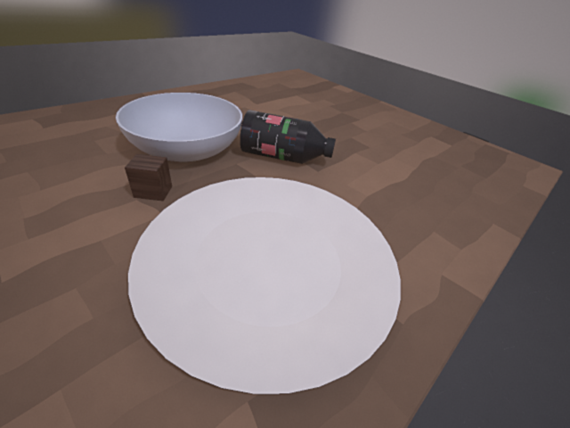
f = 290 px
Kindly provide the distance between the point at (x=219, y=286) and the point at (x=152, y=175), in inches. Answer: about 6 in
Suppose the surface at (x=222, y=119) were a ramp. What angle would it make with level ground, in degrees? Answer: about 55°
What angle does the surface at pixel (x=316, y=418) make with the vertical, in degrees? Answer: about 90°
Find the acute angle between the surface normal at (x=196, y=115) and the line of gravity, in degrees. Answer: about 50°
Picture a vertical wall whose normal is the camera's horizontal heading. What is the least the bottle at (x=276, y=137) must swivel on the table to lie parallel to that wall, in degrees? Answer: about 13°
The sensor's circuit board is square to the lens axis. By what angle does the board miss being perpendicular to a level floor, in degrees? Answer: about 40°
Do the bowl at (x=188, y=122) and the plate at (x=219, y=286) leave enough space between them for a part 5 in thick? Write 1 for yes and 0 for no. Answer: 0
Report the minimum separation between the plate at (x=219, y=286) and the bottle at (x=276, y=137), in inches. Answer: about 2 in
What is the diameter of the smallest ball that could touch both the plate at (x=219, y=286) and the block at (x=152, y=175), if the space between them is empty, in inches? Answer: about 1 in
